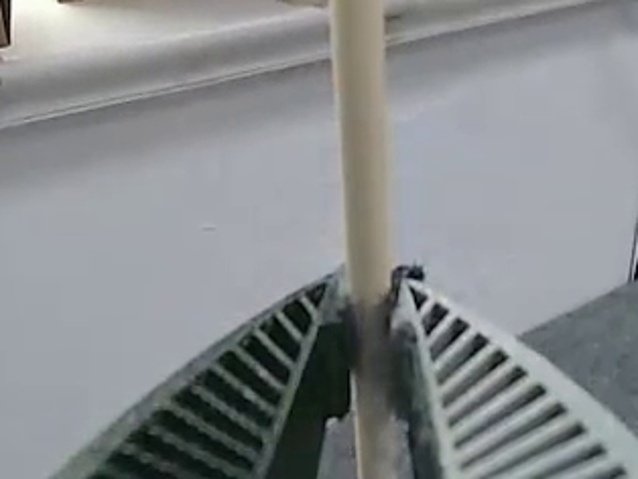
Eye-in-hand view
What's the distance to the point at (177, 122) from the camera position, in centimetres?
The point at (177, 122) sits about 42.0cm away.
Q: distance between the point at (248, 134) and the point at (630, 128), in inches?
They're about 11.2in apart.
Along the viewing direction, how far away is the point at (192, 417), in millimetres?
It's about 104mm away.
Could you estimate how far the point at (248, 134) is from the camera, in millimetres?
Close to 444mm.
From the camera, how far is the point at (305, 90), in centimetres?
44.8cm.
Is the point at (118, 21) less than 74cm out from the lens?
Yes.
